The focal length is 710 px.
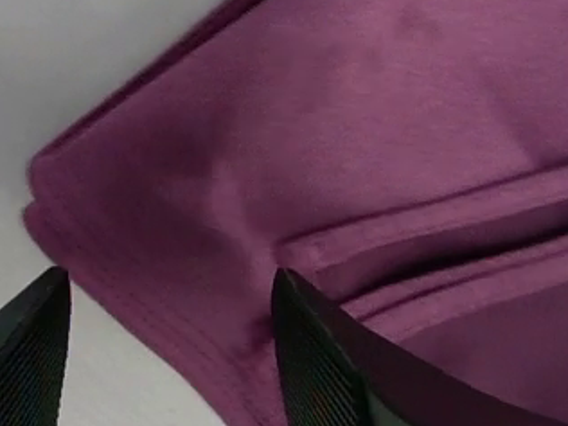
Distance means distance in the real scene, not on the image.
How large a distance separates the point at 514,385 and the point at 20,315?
13.1 cm

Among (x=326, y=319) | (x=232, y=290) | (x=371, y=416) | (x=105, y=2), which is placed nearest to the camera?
(x=371, y=416)

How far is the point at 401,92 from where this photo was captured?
159 millimetres

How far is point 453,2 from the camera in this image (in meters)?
0.153

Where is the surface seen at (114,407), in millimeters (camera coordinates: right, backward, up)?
(-46, -188, -53)

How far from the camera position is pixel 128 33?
0.152 m

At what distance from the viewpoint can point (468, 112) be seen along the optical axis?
16.2 cm

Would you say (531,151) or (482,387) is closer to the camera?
(531,151)

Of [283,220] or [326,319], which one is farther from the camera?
[283,220]

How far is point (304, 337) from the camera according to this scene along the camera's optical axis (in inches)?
4.90

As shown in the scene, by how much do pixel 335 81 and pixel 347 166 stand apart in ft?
0.065

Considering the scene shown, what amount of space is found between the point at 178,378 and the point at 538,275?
93 mm

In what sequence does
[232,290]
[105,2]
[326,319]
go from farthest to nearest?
[232,290] > [105,2] > [326,319]

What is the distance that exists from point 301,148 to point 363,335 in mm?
61

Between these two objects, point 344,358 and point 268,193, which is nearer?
point 344,358

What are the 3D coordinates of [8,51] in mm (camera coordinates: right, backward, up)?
(-62, -151, 36)

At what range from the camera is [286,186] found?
0.165 metres

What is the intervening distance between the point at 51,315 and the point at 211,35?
0.070 m

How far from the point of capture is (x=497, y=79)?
0.523 ft

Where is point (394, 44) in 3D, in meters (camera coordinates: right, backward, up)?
(0.023, -0.155, 0.036)

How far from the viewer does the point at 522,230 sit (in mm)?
173

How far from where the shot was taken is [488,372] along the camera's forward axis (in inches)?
7.37

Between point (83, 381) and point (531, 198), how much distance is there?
12.0 cm
